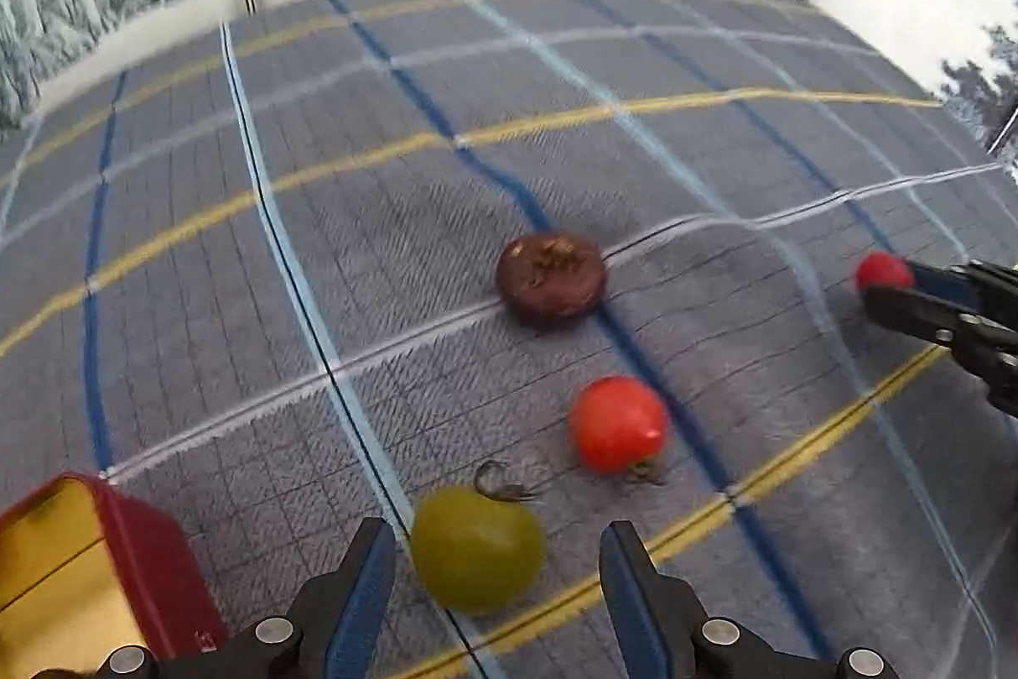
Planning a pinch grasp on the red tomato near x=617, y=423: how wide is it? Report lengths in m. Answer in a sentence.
Side to side, the width of the red tomato near x=617, y=423 is about 0.033 m.
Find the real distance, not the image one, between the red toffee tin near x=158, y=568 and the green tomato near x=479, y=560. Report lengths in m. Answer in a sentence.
Measured in 3D, the distance from the red toffee tin to the green tomato near x=479, y=560 is 0.095 m.
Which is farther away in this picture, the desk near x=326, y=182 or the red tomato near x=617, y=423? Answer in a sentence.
Of the desk and the red tomato near x=617, y=423, the one farther from the camera is the desk.
